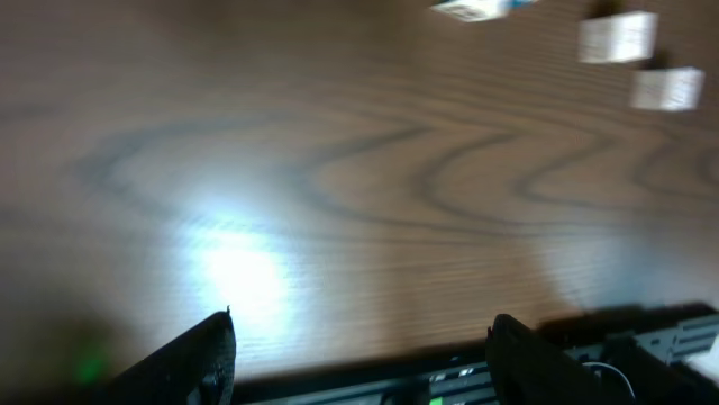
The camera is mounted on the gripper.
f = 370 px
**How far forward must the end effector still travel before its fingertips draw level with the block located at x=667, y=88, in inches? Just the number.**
9.1

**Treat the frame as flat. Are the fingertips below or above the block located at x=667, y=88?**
below

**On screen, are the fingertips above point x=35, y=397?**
yes

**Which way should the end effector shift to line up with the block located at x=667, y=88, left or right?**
right

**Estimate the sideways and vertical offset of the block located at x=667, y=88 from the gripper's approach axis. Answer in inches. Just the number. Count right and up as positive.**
[9.6, 1.1]

